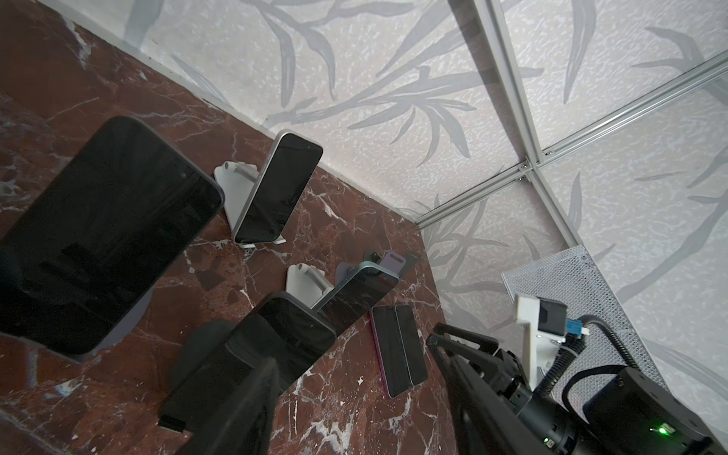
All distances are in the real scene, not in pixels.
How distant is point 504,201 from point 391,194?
0.343 metres

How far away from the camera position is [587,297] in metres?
0.565

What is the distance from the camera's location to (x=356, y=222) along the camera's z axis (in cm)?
58.8

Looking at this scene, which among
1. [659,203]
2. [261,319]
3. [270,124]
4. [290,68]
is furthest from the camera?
[659,203]

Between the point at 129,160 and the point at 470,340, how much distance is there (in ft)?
1.255

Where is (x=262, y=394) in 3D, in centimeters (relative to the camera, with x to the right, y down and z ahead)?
(-3.2, 5.0, 8.2)

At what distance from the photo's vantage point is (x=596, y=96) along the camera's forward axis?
1.945 feet

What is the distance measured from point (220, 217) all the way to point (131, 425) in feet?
0.684

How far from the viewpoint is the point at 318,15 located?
37.4cm

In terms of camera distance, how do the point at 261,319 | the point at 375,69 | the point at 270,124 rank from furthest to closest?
the point at 270,124, the point at 375,69, the point at 261,319

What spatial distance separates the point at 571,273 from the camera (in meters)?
0.570

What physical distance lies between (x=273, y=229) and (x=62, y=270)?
8.18 inches

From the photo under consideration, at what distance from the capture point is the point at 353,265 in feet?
1.693

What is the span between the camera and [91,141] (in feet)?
0.465

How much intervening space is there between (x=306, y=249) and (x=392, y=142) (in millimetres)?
326

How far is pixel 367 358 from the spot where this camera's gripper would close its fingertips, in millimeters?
385

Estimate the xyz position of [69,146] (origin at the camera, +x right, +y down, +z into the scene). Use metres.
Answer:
(-0.288, -0.073, 0.250)

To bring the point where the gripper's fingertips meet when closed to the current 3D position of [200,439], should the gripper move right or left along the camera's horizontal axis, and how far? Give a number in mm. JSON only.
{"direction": "left", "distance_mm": 38}

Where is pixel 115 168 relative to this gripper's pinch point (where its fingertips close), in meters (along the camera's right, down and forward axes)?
(-0.142, -0.082, 0.053)

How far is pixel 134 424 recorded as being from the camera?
0.686ft

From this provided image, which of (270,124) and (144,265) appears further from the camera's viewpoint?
(270,124)

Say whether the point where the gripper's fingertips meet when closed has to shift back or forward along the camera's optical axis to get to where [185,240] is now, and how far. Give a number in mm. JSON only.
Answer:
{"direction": "forward", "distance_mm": 76}

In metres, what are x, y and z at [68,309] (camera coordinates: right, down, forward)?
(-0.187, 0.049, 0.162)

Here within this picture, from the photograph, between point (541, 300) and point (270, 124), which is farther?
point (270, 124)

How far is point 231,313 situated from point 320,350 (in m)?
0.145

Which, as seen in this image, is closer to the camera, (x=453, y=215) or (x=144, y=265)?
(x=144, y=265)

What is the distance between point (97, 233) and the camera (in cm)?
15.4
